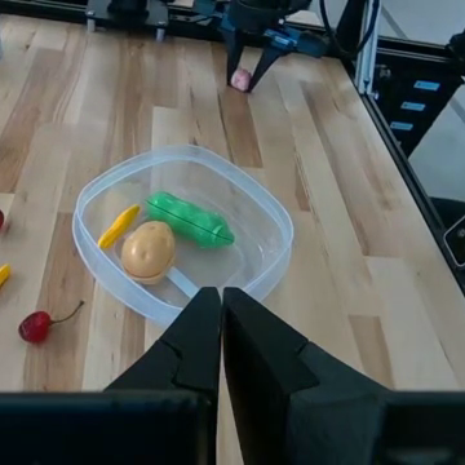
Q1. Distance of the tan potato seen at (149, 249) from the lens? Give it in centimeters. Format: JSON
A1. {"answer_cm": 34.9}

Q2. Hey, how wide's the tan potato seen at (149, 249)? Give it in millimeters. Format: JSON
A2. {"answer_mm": 46}

